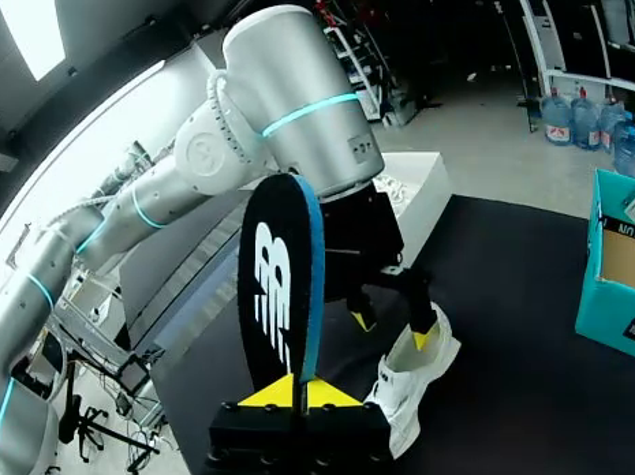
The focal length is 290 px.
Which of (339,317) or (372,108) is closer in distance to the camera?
(339,317)

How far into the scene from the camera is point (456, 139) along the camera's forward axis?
2399 millimetres

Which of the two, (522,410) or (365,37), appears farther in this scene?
(365,37)

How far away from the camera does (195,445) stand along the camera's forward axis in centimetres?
51.8

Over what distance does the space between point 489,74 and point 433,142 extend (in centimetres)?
232.9

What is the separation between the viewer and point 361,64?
2947 millimetres

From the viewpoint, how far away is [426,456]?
0.327 m

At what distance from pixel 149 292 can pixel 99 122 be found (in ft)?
12.286

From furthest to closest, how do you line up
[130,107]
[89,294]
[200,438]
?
1. [130,107]
2. [89,294]
3. [200,438]

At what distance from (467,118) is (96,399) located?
5.213 m

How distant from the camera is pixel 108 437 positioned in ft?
5.387

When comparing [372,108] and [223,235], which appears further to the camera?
[372,108]

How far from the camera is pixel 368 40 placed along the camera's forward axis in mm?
2725

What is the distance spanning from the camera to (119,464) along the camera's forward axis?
135.1 cm

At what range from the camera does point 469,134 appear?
93.76 inches

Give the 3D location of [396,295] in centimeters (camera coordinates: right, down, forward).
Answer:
(17.3, 12.3, 59.8)

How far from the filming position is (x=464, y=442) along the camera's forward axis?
12.38 inches

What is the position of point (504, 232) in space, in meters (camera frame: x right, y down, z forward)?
(0.433, -0.023, 0.564)

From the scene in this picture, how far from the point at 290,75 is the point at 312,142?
62 millimetres

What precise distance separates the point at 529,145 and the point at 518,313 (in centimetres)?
223.7

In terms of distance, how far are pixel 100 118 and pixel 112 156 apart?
2.293 ft

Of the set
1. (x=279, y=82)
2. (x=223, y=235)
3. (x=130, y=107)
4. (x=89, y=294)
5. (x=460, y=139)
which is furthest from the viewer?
(x=130, y=107)

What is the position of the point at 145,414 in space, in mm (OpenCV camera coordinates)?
(-1160, 1164, 1400)
